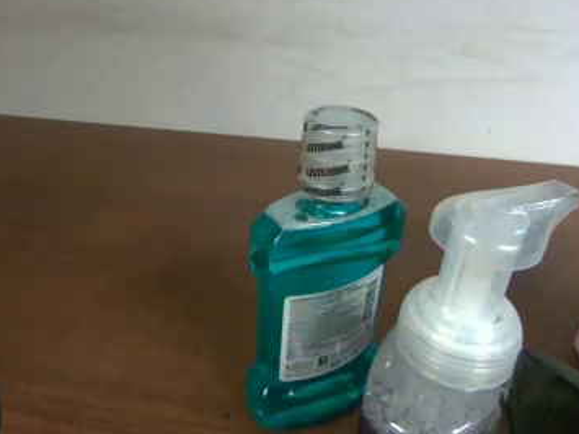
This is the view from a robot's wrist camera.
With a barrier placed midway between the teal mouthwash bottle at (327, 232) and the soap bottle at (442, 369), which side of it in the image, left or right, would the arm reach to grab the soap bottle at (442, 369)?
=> Right.
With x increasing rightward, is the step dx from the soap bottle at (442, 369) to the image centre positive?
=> No.
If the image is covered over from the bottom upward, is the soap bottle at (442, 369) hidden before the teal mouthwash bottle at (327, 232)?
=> Yes.
